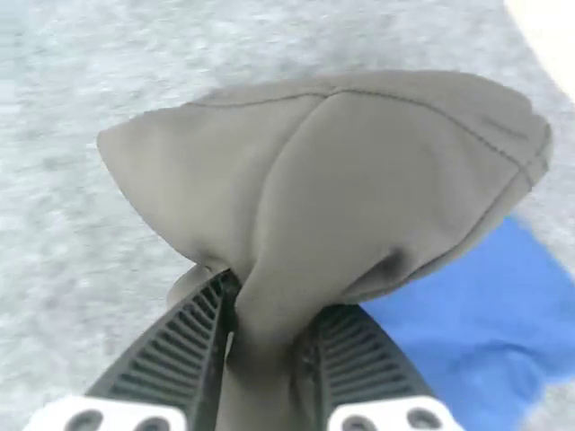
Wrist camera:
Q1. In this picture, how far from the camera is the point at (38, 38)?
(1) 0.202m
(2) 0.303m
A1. 2

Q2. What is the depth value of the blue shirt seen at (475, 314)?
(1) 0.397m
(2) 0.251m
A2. 2

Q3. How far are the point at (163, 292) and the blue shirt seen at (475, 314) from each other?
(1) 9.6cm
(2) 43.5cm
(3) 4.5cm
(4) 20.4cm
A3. 4

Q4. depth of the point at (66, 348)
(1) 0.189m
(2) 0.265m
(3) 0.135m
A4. 2

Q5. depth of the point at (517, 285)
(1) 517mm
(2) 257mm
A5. 2

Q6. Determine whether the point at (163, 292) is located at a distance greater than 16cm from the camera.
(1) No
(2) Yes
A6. 2

